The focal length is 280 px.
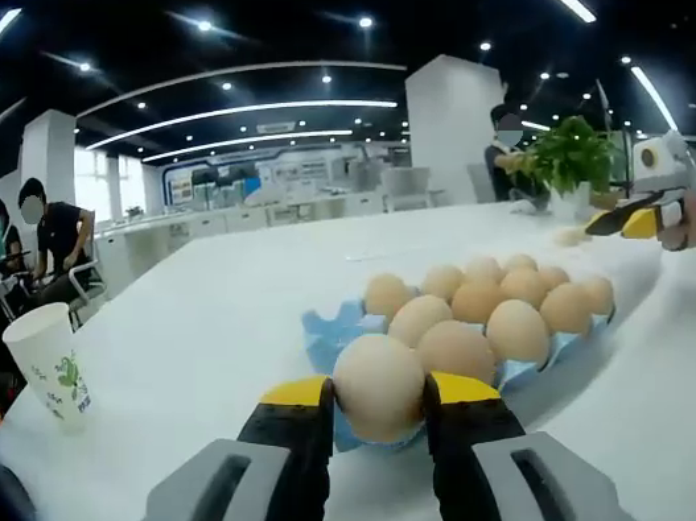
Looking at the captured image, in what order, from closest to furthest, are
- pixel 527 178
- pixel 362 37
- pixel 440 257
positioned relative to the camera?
1. pixel 440 257
2. pixel 527 178
3. pixel 362 37

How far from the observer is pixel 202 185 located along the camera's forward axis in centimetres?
503.9

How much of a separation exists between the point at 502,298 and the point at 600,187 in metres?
0.834

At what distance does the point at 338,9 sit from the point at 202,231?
9.321 feet

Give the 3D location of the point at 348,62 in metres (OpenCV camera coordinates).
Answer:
(-0.064, -2.857, 3.328)

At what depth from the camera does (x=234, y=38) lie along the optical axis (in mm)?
2405

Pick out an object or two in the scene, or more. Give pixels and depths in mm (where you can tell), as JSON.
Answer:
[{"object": "blue egg tray", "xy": [328, 337], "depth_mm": 189}, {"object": "green plant", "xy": [569, 154], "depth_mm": 579}, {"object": "paper cup", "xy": [52, 366]}, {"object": "white table", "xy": [204, 322], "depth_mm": 294}]

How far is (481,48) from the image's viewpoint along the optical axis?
257.8cm

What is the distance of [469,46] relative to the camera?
2692 millimetres

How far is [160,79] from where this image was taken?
2640 millimetres

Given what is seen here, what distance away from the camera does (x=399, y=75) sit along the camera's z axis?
12.591 ft

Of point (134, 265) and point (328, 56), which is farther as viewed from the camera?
point (328, 56)

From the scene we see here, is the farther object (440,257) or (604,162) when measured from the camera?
(604,162)

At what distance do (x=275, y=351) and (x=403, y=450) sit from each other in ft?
0.476

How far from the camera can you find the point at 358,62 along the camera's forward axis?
3.355m

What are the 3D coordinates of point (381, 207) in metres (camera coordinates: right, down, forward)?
(0.347, -0.559, 2.919)

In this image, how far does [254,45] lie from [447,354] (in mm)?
3956

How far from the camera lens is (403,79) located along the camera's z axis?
3.959 metres
